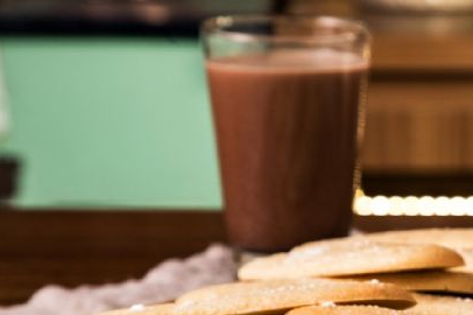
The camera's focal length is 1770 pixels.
1. Depth check: is the surface at column 269, row 301 in front of the surface at column 164, row 287 from the camera's point of view? Yes or no?
yes
2. Give me the range from the camera to the glass rim located at column 308, row 39. Report lengths in centimeters. Roughly is fine.
about 87 cm
3. What's the depth of the glass of chocolate milk located at column 286, row 124 in this frame? Report lengths in centimeters. Roughly is fine.
about 88 cm
4. Quick one: depth of the surface at column 238, row 46? Report lengths in centimeters. Roughly is fine.
about 88 cm
5. Could you estimate how far the surface at column 11, row 274 is from the camera? Report lengths in centimeters. Roughly is fine.
about 91 cm
6. What is the distance between the surface at column 269, row 301 and the glass rim located at column 308, row 39, measured point to point? Report lengths in centimeters. Roughly is fine.
about 22 cm
